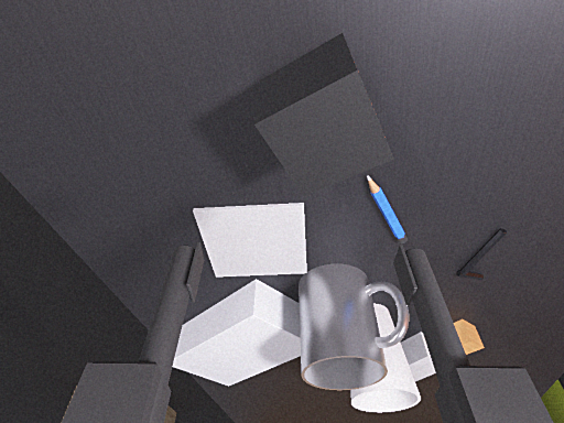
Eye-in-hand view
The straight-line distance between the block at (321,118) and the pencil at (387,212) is 15.0 centimetres.
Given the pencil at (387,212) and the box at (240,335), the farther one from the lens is the box.
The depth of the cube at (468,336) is 43.7 centimetres.
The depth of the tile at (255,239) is 34.4 centimetres.
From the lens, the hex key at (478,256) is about 35.6 centimetres away.
